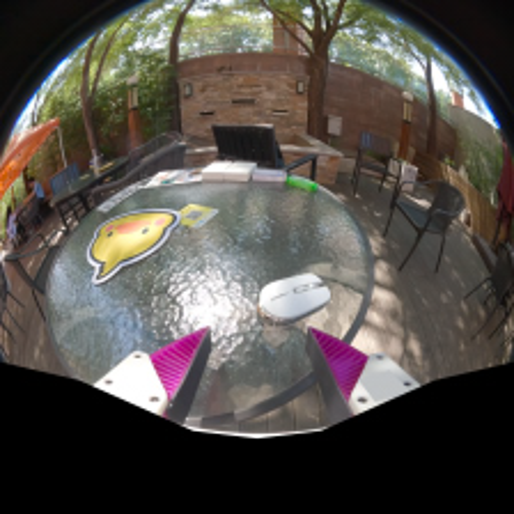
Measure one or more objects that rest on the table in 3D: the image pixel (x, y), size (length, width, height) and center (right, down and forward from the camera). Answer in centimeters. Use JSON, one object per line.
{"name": "white computer mouse", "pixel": [287, 299], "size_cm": [9.2, 5.4, 2.3], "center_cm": [4.7, 5.5, 24.9]}

